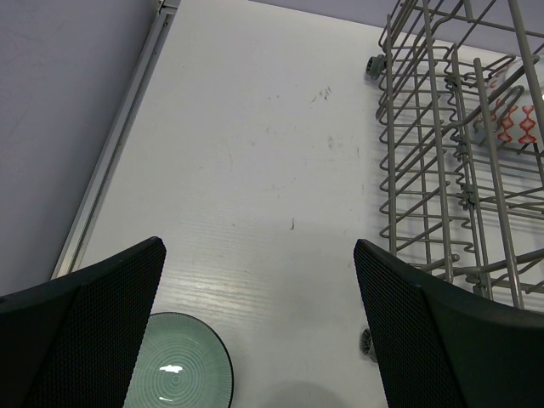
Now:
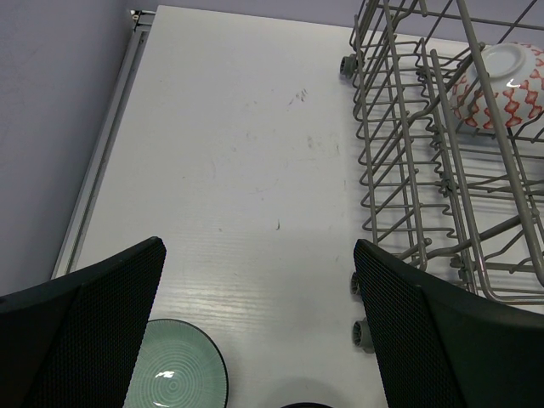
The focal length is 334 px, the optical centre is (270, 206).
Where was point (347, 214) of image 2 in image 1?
[363, 219]
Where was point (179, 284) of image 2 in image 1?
[188, 276]
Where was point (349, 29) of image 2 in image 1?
[380, 29]
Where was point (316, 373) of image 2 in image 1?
[321, 379]
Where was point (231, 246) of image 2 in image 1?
[243, 242]
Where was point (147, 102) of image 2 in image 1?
[168, 87]
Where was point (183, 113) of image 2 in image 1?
[203, 102]
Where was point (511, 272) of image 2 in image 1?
[527, 292]
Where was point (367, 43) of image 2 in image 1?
[400, 45]
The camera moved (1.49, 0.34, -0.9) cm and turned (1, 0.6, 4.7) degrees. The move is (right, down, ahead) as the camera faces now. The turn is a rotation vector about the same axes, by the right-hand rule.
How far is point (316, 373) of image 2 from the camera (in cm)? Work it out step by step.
Same point in image 1: (321, 379)
Lens distortion: small
Without the rotation = (321, 379) rotated by (-1, -0.6, -4.7) degrees = (332, 381)
Parallax in x = 332 − 316 = 16 px
Pixels from centre = 332 − 270 = 62 px
Depth = (focal length × move right − pixels from centre × move ahead) / parallax = (334 × 1.49 − 62 × (-0.9)) / 16 = (497.66 − (-55.8)) / 16 = 553.46 / 16 = 34.6 cm
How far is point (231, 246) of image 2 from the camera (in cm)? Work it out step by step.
Same point in image 1: (243, 242)
Lens distortion: small
Without the rotation = (243, 242) rotated by (-1, -0.6, -4.7) degrees = (243, 250)
Parallax in x = 243 − 231 = 12 px
Pixels from centre = 243 − 270 = -27 px
Depth = (focal length × move right − pixels from centre × move ahead) / parallax = (334 × 1.49 − (-27) × (-0.9)) / 12 = (497.66 − 24.3) / 12 = 473.36 / 12 = 39.4 cm
